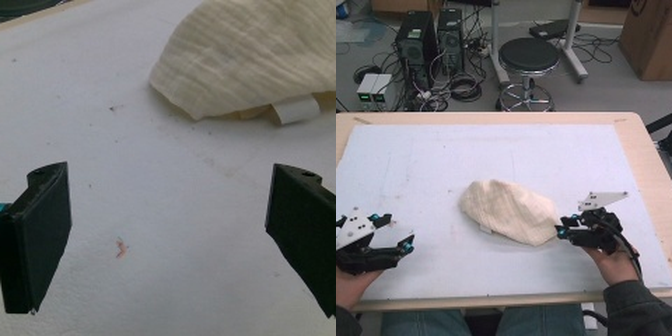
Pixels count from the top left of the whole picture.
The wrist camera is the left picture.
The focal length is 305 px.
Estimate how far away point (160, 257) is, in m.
0.17
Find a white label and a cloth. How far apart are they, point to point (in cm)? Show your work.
White label: pixel (294, 109), depth ~ 24.5 cm
Cloth: pixel (277, 56), depth ~ 23.6 cm
Offset in the image plane ~ 4.4 cm
Depth offset = 24.5 - 23.6 = 0.9 cm
Total distance = sqrt(offset in the image plane**2 + depth offset**2) = sqrt(4.4**2 + 0.9**2) = 4.5 cm
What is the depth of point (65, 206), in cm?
10.0
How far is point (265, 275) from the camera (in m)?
0.17
